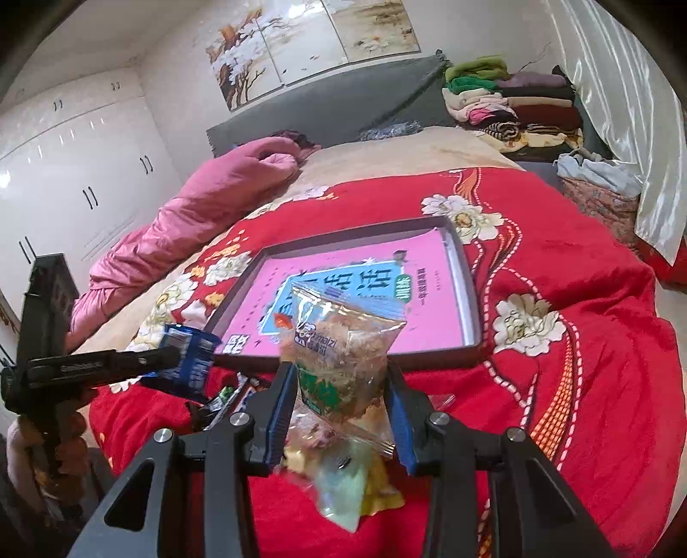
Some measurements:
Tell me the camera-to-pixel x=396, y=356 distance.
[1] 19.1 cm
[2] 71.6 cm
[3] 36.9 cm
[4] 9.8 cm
1
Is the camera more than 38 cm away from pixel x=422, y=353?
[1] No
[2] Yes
1
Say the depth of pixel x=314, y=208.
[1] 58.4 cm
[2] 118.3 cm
1
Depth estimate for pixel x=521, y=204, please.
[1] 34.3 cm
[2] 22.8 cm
1
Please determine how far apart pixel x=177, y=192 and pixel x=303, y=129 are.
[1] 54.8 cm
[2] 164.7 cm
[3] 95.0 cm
2
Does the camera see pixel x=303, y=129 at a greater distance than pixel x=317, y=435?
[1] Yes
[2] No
1
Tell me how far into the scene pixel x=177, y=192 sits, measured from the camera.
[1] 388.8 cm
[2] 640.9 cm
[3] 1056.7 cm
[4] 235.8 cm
4
